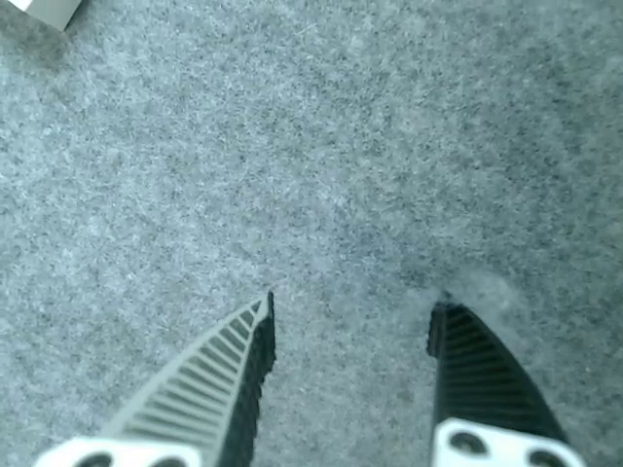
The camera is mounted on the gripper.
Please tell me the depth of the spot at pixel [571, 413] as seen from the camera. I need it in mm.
Roughly 173 millimetres from the viewpoint.

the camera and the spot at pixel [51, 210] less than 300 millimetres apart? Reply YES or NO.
YES

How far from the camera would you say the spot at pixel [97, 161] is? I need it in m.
Somewhere near 0.172 metres.

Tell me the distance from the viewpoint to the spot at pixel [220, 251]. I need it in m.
Its depth is about 0.174 metres.

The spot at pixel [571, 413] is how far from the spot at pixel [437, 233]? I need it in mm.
Close to 90 millimetres.

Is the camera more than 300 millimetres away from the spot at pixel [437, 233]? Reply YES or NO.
NO

